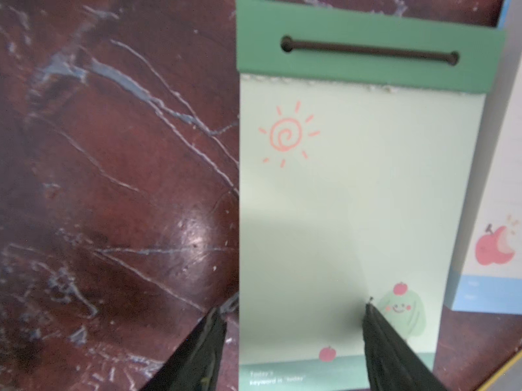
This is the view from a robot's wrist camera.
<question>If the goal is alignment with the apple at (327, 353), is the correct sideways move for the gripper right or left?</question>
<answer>right</answer>
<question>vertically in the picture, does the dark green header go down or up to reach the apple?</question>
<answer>down</answer>
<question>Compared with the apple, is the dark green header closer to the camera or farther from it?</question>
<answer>closer</answer>
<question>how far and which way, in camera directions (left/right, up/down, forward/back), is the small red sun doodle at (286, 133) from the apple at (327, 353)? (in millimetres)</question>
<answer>18 millimetres left / 87 millimetres up / 21 millimetres back</answer>
